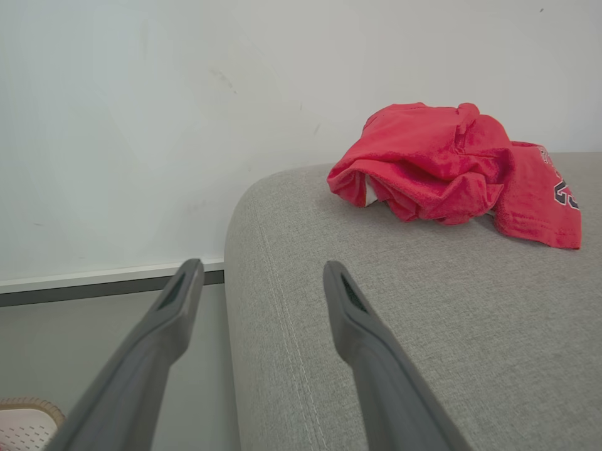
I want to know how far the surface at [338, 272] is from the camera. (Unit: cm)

Around 10.0 cm.

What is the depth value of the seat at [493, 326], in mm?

Around 207 mm.

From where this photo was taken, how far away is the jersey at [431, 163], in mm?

Around 270 mm.

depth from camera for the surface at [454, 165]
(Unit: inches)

Around 10.8 in.

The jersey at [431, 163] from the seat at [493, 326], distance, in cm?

Around 13.5 cm.

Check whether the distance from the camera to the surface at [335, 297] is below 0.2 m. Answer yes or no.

Yes.

